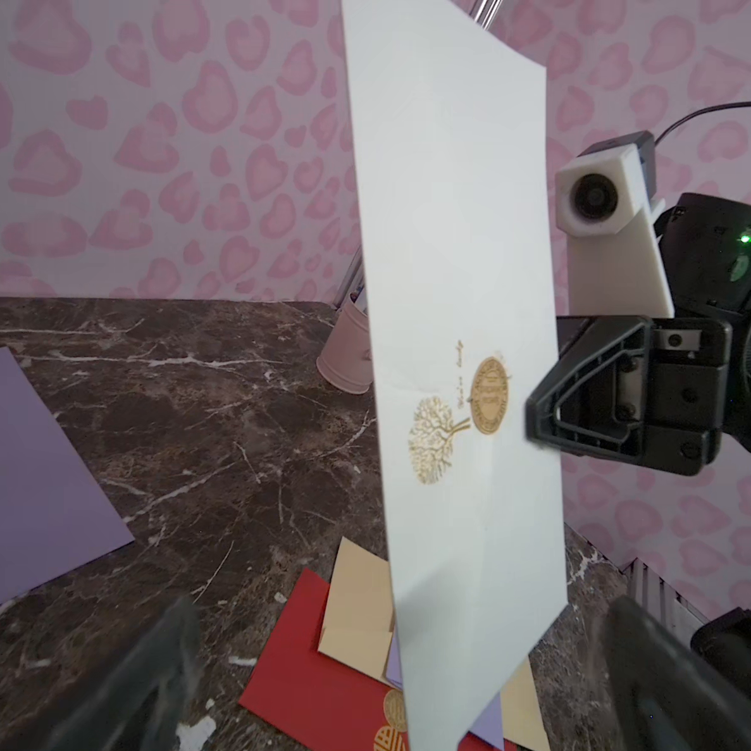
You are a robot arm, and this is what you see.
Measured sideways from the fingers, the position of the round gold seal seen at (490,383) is 1.2 inches right.
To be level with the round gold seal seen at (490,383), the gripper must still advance 2.7 inches.
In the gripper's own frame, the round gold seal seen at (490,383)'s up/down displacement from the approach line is 0.8 inches up.
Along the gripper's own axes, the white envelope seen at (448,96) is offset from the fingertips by 0.6 inches right, 4.0 inches up and 3.2 inches forward.
